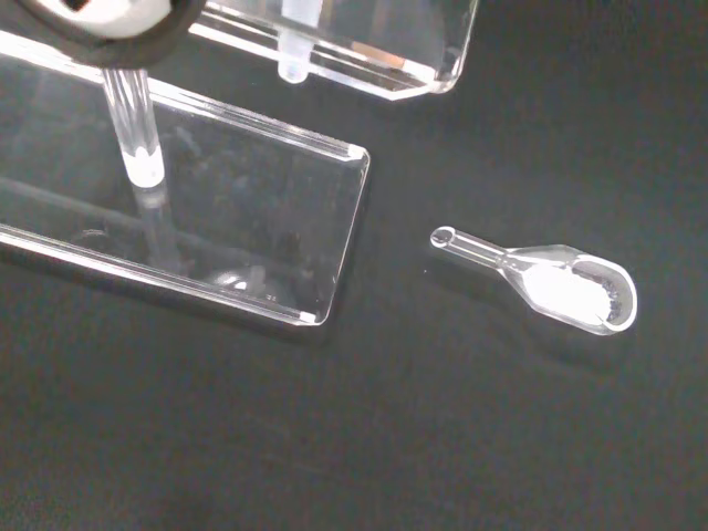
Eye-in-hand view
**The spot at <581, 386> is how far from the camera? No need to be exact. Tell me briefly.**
The spot at <581, 386> is at a depth of 13 inches.

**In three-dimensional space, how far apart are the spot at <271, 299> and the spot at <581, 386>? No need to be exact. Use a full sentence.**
A straight line from the spot at <271, 299> to the spot at <581, 386> would be 6 inches long.

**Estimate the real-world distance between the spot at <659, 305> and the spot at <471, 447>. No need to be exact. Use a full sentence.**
The distance from the spot at <659, 305> to the spot at <471, 447> is 5 inches.

